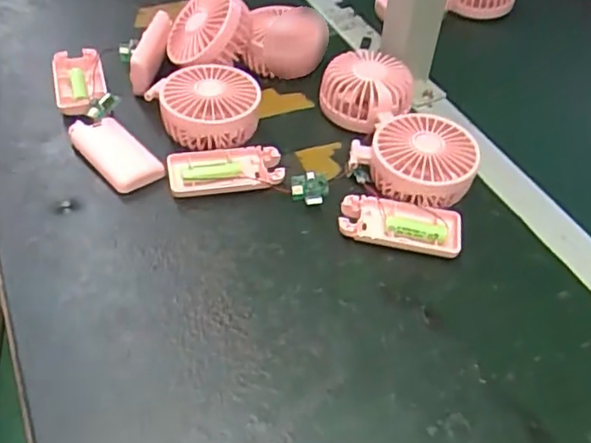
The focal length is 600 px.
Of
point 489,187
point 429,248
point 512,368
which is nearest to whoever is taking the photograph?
point 512,368

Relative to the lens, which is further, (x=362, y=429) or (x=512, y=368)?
(x=512, y=368)

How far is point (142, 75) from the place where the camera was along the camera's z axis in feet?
1.902

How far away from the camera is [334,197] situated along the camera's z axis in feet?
1.638

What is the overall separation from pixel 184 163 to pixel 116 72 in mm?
199

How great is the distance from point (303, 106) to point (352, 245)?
0.195m

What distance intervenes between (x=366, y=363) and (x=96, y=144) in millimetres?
296

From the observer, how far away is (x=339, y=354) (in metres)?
0.401

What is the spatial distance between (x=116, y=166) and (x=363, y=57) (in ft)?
0.862

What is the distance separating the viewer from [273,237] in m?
0.470

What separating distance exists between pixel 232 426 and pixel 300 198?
199 mm

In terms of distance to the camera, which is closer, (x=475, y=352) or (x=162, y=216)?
(x=475, y=352)

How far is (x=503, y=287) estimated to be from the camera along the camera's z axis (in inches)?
18.29

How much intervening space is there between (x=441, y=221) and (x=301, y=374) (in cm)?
17.9

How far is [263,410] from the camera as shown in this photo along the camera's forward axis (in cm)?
37.2

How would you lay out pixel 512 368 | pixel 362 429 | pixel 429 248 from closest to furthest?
pixel 362 429 → pixel 512 368 → pixel 429 248

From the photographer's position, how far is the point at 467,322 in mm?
437

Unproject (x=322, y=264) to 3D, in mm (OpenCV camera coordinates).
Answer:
(20, 32, 458)

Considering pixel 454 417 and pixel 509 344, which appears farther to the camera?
pixel 509 344

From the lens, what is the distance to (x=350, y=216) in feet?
1.585

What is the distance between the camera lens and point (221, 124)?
1.669 ft

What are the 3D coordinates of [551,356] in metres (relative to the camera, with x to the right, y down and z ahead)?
(0.179, 0.094, 0.422)

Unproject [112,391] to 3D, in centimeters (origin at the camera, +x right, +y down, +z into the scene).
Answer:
(-11.4, 10.6, 37.7)
